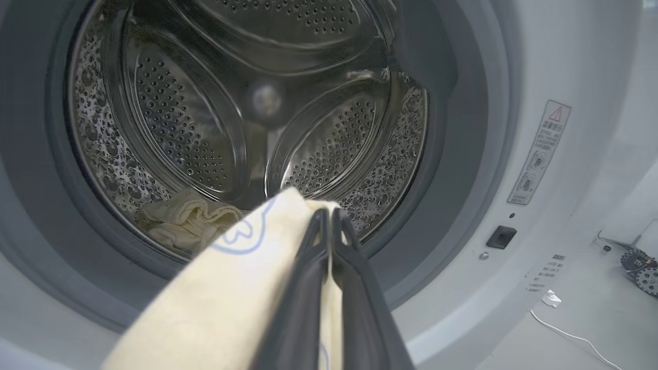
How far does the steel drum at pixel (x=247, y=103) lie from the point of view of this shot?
I'd say 45.8 cm.
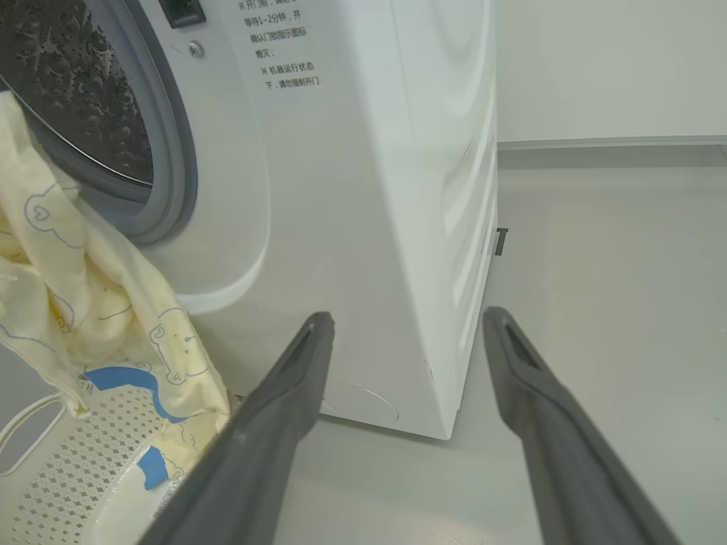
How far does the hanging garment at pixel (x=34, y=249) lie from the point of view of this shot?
I'd say 27.1 cm.
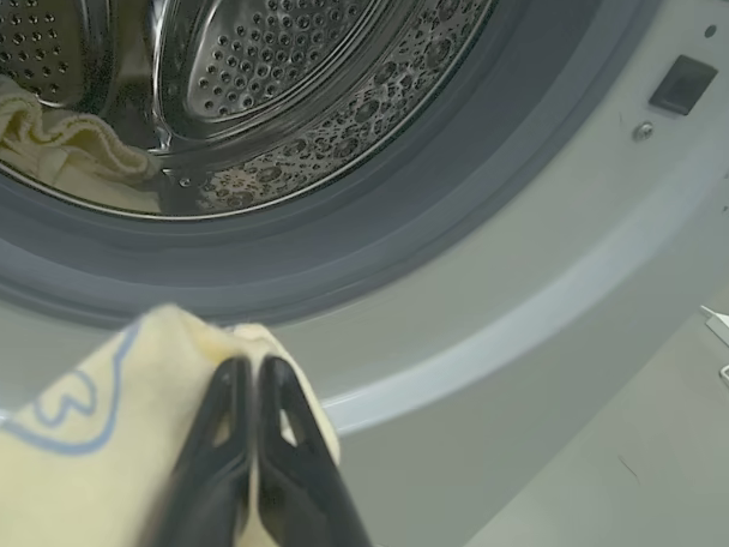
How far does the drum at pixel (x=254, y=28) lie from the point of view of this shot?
I'd say 53.6 cm.
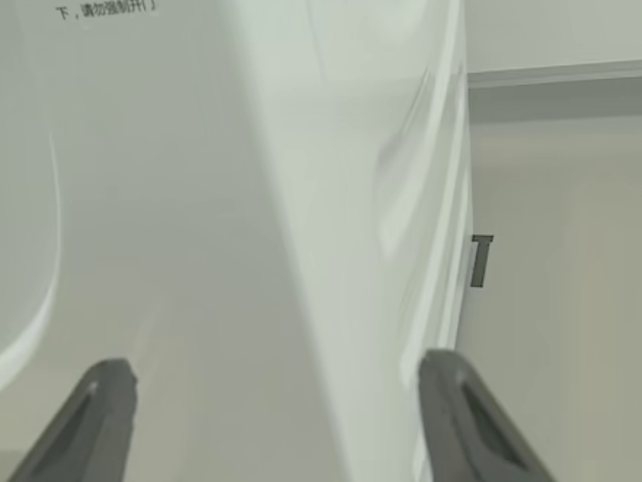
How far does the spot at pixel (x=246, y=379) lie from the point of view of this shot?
I'd say 27.4 cm.
